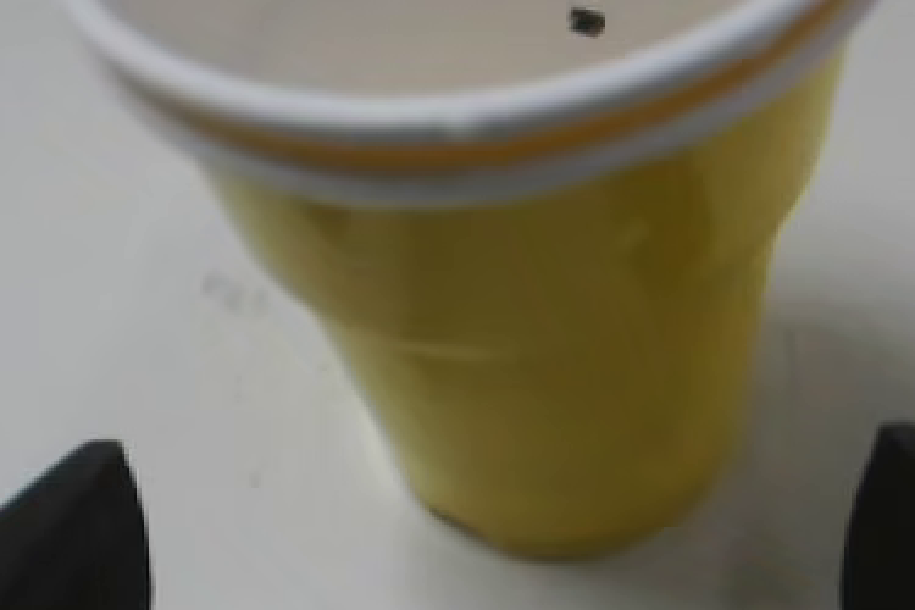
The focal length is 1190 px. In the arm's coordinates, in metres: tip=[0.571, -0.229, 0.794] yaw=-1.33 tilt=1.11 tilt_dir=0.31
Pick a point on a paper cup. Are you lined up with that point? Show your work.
Paper cup: at (496, 162)
Going straight down, the gripper lands at: (501, 538)
Offset right in the picture ≈ 0.006 m
Offset up in the picture ≈ 0.001 m
Picture right, in the arm's axes = (cos(yaw), sin(yaw)) = (cos(-1.33), sin(-1.33)) = (0.238, -0.971)
Picture up, in the arm's axes = (-sin(yaw), cos(yaw)) = (0.971, 0.238)
Move = offset right * picture right + offset up * picture up = 0.006 * (0.238, -0.971) + 0.001 * (0.971, 0.238) = (0.002, -0.006) m
Target = tip + move = (0.571, -0.229) + (0.002, -0.006) = (0.573, -0.235) m
Distance to move = sqrt(0.002^2 + (-0.006)^2) = 0.006 m
Lined up (within 0.02 m)? 0.006 < 0.02, so yes
